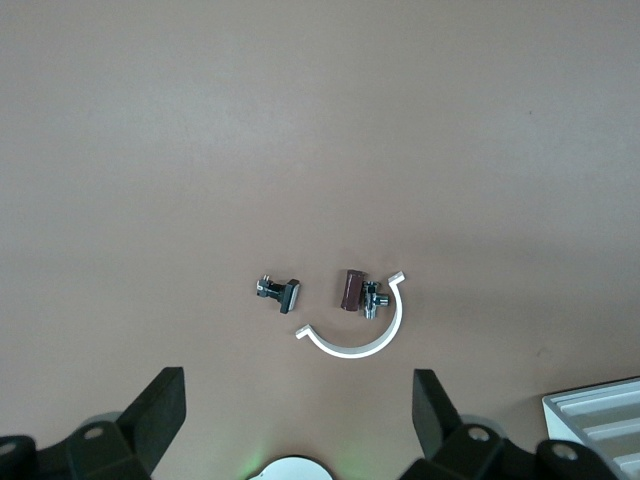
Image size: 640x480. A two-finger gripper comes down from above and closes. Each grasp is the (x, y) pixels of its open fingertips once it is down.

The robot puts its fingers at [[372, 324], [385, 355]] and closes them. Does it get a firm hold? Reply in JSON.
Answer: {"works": true}

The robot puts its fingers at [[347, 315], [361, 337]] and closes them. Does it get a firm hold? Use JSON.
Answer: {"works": false, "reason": "misses"}

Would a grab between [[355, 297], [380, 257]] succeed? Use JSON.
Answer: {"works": false, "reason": "finger_hits_object"}

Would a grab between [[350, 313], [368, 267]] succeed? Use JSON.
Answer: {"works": true}

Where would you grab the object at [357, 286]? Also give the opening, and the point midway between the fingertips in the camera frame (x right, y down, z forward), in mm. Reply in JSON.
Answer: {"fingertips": [[352, 314], [374, 273]], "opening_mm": 77, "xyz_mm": [65, 81, 626]}

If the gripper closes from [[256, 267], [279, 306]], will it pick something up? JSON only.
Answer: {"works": false, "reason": "finger_hits_object"}

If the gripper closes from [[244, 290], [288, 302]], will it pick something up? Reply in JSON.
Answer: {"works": false, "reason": "finger_hits_object"}

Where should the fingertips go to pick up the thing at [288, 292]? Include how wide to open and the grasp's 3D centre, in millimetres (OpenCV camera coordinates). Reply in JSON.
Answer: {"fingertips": [[255, 285], [300, 296]], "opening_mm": 75, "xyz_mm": [-73, 76, 631]}

